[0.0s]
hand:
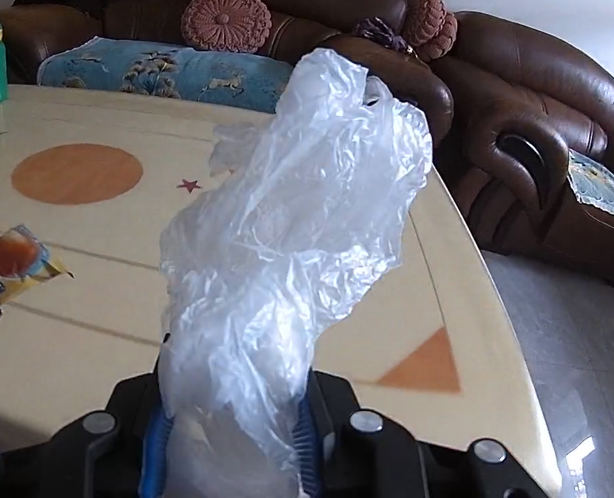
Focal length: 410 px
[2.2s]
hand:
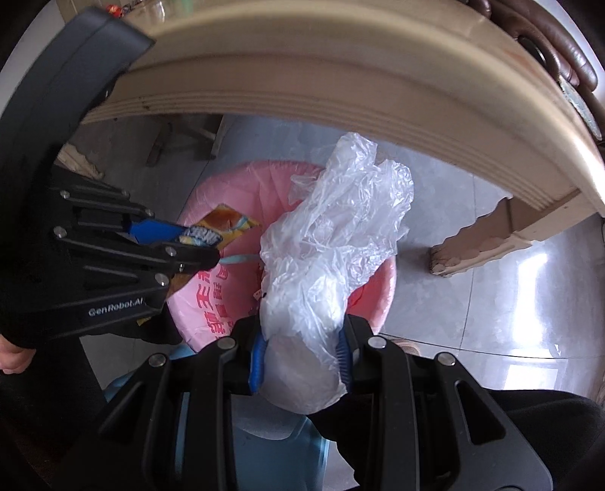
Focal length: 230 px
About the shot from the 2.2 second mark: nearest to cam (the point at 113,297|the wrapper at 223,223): The point at 113,297
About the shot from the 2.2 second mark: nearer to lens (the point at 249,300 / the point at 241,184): The point at 241,184
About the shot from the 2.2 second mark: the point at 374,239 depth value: 0.1 m
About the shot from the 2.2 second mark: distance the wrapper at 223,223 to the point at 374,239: 0.1 m
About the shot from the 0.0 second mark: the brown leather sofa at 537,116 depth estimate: 1.3 m
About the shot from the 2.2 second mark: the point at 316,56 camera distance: 0.1 m
